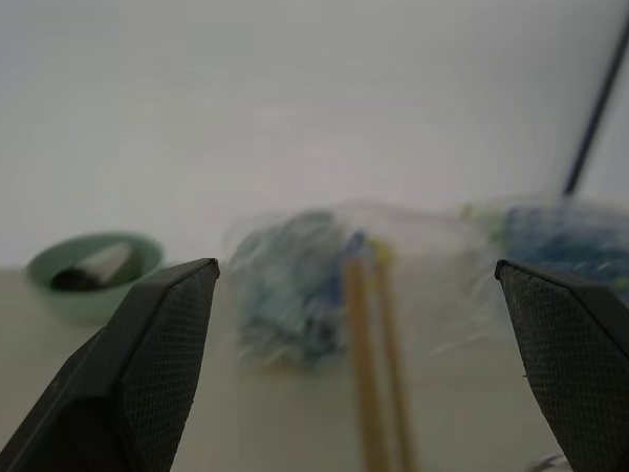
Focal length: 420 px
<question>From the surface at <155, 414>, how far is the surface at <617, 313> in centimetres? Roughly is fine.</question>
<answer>roughly 8cm</answer>
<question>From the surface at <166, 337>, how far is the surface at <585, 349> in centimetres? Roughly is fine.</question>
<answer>roughly 7cm</answer>
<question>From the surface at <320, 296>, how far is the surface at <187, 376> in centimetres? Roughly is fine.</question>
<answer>roughly 39cm</answer>
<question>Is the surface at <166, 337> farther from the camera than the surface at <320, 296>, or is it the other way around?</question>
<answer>the surface at <320, 296></answer>
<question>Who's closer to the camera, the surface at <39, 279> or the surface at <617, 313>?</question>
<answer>the surface at <617, 313></answer>
